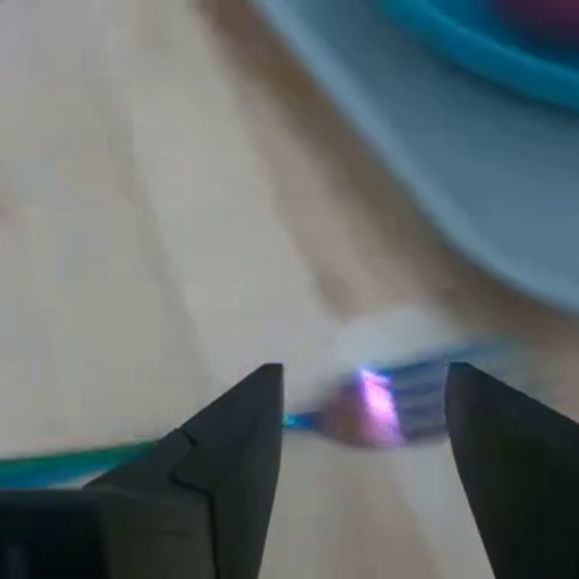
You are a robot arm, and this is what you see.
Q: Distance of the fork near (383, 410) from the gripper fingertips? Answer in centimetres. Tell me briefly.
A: About 5.6 centimeters straight-line.
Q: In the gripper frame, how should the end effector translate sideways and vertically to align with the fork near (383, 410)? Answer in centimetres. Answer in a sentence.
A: The gripper should go 1.1 centimeters right and 3.5 centimeters down.
